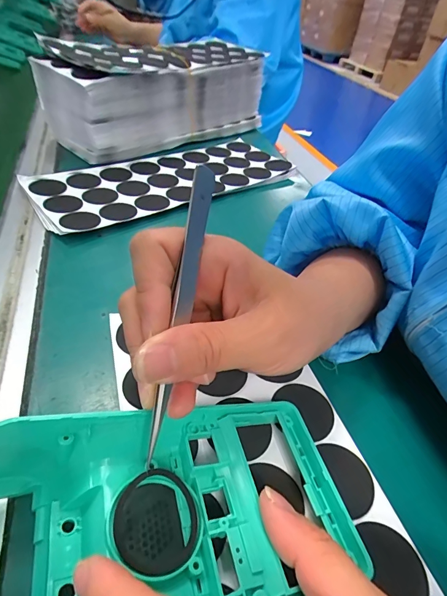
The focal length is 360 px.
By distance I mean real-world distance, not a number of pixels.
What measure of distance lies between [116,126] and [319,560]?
0.442 meters

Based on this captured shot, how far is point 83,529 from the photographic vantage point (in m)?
0.147

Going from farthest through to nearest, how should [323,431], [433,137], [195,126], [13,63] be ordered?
[13,63] > [195,126] > [433,137] > [323,431]

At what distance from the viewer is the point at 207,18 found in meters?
0.763

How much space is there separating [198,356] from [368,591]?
9.4 cm

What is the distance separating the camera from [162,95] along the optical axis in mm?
438

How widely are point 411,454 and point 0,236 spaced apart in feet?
1.145

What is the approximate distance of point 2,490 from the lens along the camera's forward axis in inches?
6.17

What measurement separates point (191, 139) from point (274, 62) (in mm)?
404

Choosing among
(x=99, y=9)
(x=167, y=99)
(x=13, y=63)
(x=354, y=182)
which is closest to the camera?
(x=354, y=182)

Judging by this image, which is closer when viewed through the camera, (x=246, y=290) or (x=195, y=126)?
(x=246, y=290)

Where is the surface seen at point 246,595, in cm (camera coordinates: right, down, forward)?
(0.8, 10.4, 12.6)

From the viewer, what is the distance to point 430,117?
0.238 metres

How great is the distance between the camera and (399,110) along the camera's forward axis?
0.266m

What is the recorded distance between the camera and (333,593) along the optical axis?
0.116m

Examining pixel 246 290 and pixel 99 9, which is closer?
pixel 246 290

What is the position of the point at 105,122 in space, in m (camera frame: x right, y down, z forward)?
(-0.133, -0.198, 0.404)

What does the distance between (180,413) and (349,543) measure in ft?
0.290

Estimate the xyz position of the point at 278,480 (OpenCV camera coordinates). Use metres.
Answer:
(0.026, 0.087, 0.172)

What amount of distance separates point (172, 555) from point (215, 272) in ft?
0.365

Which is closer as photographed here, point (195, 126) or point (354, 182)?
point (354, 182)

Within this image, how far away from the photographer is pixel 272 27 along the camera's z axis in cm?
75.0

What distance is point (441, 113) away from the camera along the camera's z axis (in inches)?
9.11
